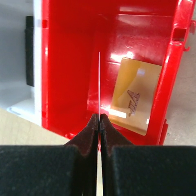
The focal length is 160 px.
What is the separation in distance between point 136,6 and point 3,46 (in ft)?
0.608

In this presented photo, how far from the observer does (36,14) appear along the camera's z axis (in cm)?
14.4

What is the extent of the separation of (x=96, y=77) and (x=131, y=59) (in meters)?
0.051

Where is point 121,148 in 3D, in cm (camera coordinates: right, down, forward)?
(0.5, 1.1, 3.4)

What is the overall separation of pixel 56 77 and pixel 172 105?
131mm

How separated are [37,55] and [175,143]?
0.595ft

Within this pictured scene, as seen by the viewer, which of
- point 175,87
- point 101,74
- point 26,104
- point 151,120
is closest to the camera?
point 151,120

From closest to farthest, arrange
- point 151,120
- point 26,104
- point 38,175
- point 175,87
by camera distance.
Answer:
point 38,175 → point 151,120 → point 175,87 → point 26,104

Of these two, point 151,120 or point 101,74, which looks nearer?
point 151,120

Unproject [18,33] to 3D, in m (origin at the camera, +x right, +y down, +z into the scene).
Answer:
(-0.118, -0.096, 0.239)

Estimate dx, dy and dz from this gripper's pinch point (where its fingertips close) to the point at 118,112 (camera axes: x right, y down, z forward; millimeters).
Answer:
(25, 1, 59)

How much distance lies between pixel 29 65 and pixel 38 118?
0.119m

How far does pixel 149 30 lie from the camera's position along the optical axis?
17.0 cm

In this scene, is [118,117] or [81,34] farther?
[118,117]

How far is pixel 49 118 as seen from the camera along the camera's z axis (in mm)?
172

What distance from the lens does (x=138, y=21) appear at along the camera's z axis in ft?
0.563

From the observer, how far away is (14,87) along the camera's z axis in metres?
0.257

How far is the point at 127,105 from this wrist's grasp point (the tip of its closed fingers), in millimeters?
63

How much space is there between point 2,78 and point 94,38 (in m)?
0.151

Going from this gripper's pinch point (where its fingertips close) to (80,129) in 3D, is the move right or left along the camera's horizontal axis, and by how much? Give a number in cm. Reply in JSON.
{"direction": "left", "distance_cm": 2.4}

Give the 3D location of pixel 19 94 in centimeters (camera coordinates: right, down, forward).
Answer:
(-13.1, -0.5, 26.7)

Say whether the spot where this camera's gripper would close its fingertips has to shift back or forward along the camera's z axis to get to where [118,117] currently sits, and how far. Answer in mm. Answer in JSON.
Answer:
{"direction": "forward", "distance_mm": 61}

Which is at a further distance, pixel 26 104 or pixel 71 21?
pixel 26 104

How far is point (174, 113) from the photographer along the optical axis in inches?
7.11

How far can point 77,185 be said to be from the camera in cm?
4.0

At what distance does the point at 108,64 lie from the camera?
0.201 meters

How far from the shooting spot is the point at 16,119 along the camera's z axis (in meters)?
0.341
